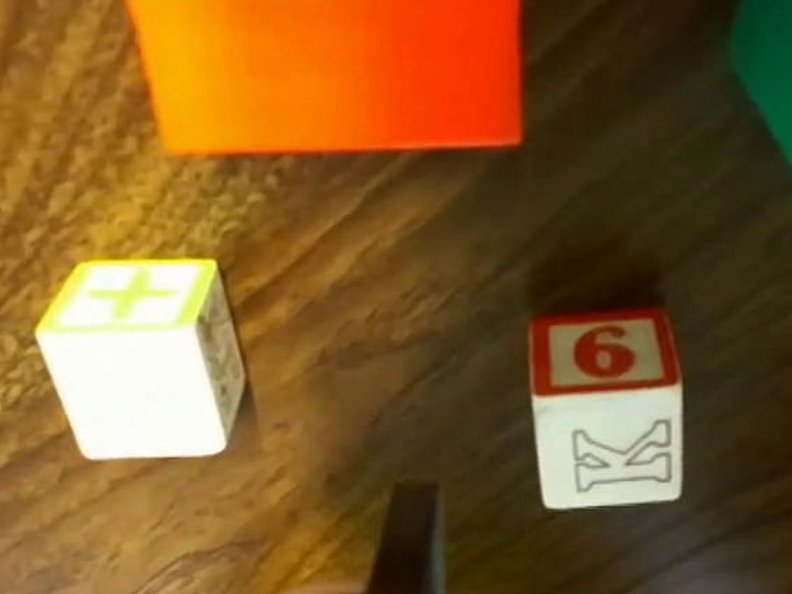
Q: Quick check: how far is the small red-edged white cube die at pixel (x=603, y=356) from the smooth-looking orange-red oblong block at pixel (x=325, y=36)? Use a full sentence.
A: A straight line from the small red-edged white cube die at pixel (x=603, y=356) to the smooth-looking orange-red oblong block at pixel (x=325, y=36) would be 8.3 centimeters long.
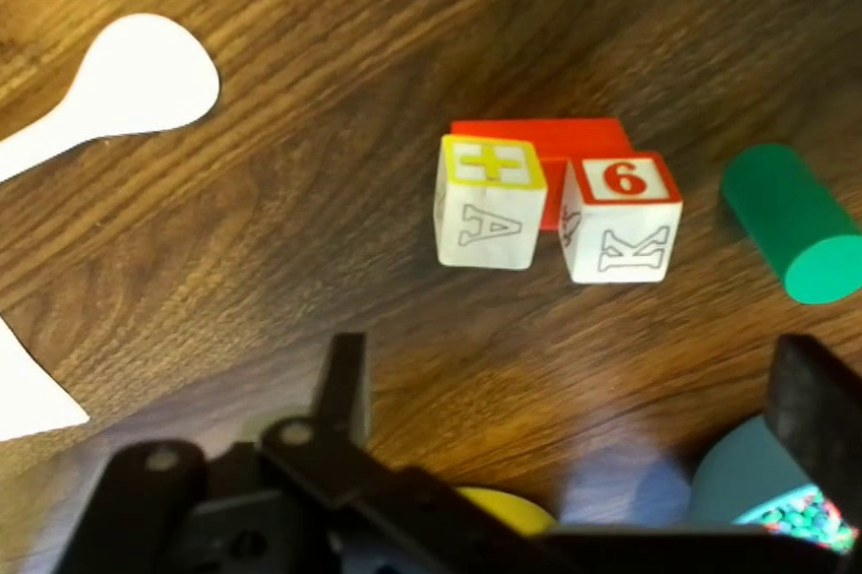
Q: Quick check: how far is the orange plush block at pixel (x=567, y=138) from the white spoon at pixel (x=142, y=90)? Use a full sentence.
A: A straight line from the orange plush block at pixel (x=567, y=138) to the white spoon at pixel (x=142, y=90) would be 14.1 centimeters long.
